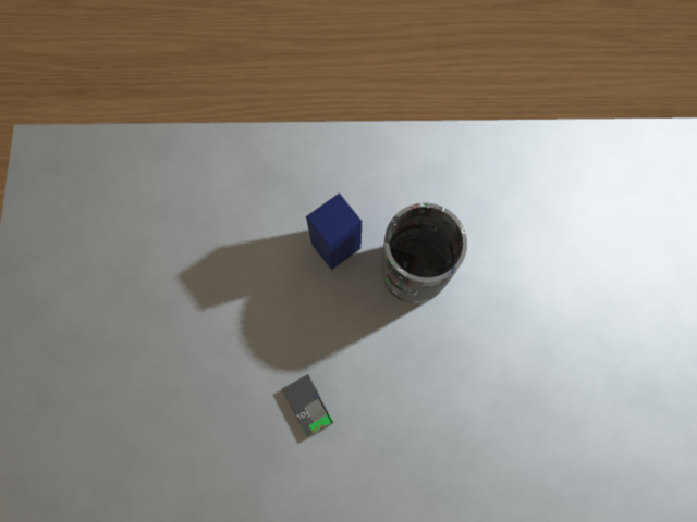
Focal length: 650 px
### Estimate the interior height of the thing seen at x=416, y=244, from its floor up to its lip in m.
0.11m

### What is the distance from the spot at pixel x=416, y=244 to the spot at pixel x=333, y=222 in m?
0.13m

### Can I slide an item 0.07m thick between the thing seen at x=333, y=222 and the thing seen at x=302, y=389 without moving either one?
yes

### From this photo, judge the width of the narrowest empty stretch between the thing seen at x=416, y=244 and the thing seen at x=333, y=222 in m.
0.03m

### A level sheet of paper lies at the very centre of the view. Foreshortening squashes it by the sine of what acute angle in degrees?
75°

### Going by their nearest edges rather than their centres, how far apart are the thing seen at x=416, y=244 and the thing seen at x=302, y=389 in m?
0.13m

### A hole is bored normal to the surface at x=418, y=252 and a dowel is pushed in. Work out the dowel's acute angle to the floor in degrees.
90°

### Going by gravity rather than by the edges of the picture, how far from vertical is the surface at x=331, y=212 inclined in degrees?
90°

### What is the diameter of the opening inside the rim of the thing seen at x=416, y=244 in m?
0.07m

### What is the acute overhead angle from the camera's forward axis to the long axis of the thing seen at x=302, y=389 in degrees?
28°

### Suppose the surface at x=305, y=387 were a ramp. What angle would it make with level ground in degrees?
0°

